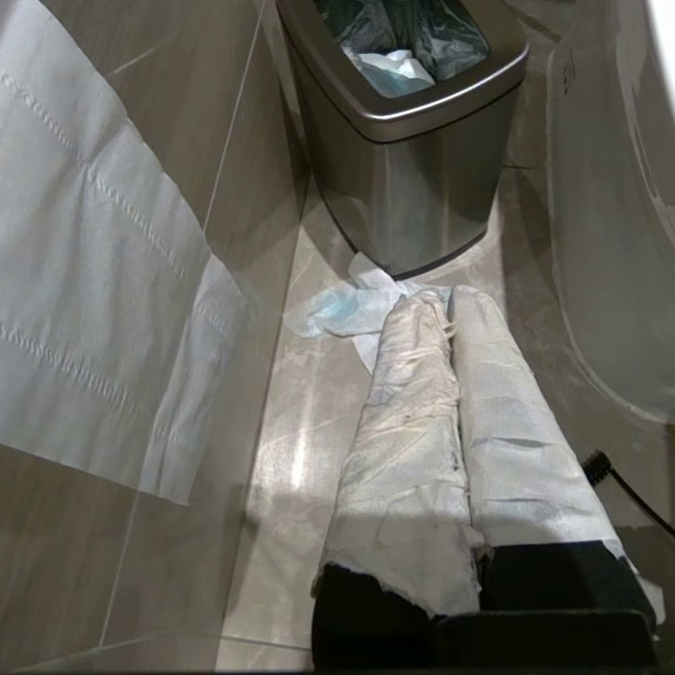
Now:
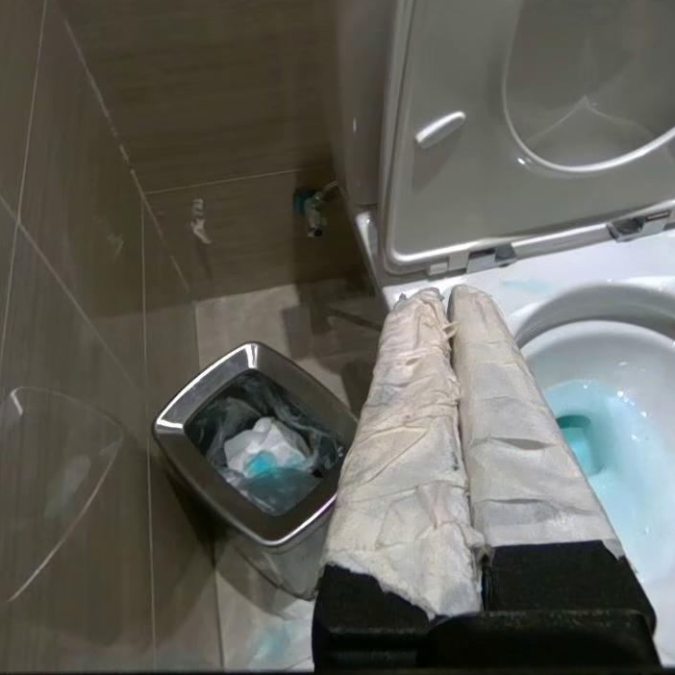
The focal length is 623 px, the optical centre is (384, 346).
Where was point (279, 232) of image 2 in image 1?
out of view
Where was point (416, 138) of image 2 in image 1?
out of view
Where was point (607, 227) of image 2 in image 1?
out of view
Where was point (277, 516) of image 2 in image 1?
[390, 98]
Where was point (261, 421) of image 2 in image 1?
[397, 52]
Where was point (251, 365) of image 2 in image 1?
out of view
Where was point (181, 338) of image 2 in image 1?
out of view
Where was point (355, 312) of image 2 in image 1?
[534, 11]
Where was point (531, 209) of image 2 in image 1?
out of view
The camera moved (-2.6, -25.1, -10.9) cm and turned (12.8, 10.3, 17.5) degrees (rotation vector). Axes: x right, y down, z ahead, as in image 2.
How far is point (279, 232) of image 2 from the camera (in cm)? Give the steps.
Match in image 1: out of view, so can't triangulate
Depth ≈ 106.0 cm
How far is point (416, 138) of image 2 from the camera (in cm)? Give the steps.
Match in image 1: out of view, so can't triangulate
Depth ≈ 51.0 cm
